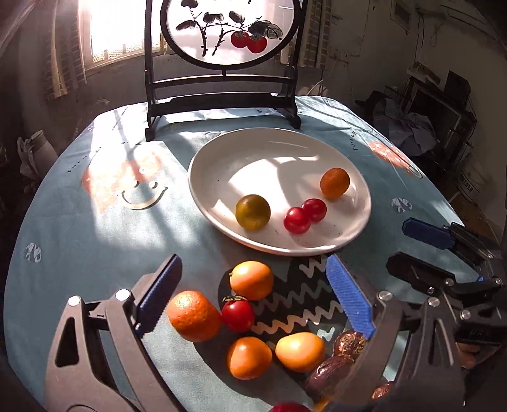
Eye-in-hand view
If you read the image row by row starting at the bottom edge, which of the orange @ (192, 315) or the smooth red tomato @ (296, 221) comes up first?

The orange

If a ripple spread out evenly in all directions from the camera, which object would it pass second, the orange @ (192, 315) or the smooth red tomato @ (296, 221)?

The smooth red tomato

Which direction should the orange @ (192, 315) be nudged, right or left, to bring it sideways toward the smooth red tomato @ (296, 221) in the picture?

Right

If the orange @ (192, 315) were put where the smooth red tomato @ (296, 221) is and the smooth red tomato @ (296, 221) where the orange @ (192, 315) is, would the smooth red tomato @ (296, 221) be moving away from the camera?

No

From the camera's viewpoint, on which side of the orange @ (192, 315) is the yellow fruit @ (300, 352) not located: left or right?

Left

